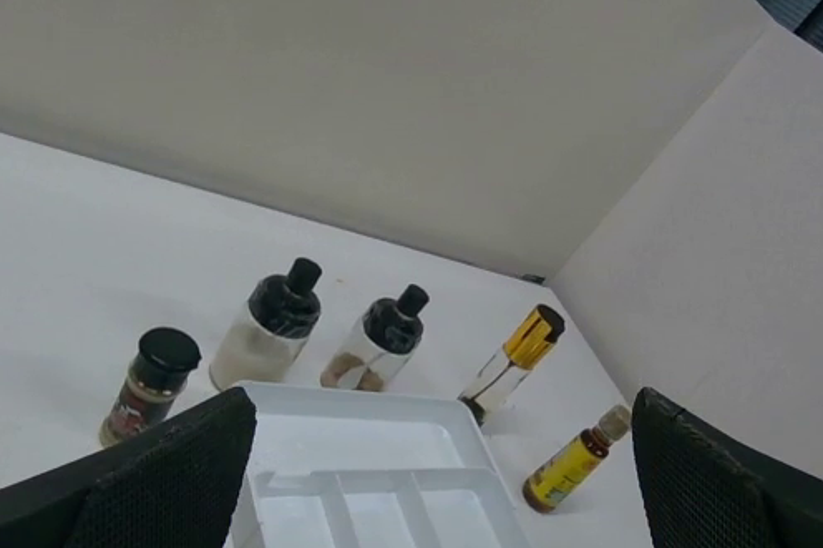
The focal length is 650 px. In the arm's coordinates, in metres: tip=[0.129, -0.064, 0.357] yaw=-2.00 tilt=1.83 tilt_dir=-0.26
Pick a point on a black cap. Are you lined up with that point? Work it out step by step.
Black cap: at (168, 357)
Spot straight below the gripper: below the image
Error right in the image: about -0.072 m
Error up in the image: about 0.235 m
Image right, in the arm's axes = (cos(yaw), sin(yaw)) = (cos(-2.00), sin(-2.00)) = (-0.416, -0.909)
Image up, in the arm's axes = (-sin(yaw), cos(yaw)) = (0.909, -0.416)
Move = error right * image right + error up * image up = -0.072 * (-0.416, -0.909) + 0.235 * (0.909, -0.416) = (0.244, -0.032) m
Target = tip + move = (0.129, -0.064) + (0.244, -0.032) = (0.373, -0.096) m
Length of the move = sqrt(0.244^2 + (-0.032)^2) = 0.246 m
Lined up (within 0.02 m)? 0.246 >= 0.02, so no
